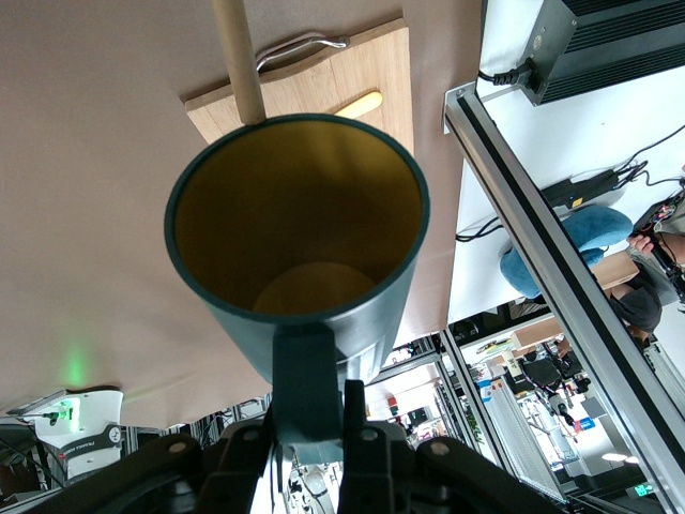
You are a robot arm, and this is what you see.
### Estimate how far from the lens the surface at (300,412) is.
Roughly 10.3 centimeters.

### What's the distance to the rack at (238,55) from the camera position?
Roughly 12.5 centimeters.

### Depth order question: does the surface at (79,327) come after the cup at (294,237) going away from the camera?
Yes.

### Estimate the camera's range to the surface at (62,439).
Roughly 98.3 centimeters.

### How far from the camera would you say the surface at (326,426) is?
Roughly 10.4 centimeters.

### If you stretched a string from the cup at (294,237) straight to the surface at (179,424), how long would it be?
Roughly 176.2 centimeters.

